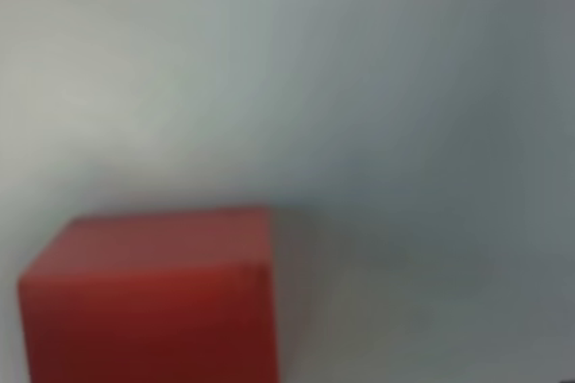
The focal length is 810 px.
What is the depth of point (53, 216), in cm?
16.7
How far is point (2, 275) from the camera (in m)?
0.17
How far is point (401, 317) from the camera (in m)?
0.17
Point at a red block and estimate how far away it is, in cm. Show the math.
Pixel: (149, 308)
Endpoints: (30, 365), (275, 349)
Span in the image = sqrt((275 - 30)^2 + (365 - 349)^2) = 246 px
Physical span ≈ 3.9 cm
Distance from the camera = focal length * physical span / span in the image = 810 * 3.9 / 246 = 12.8 cm
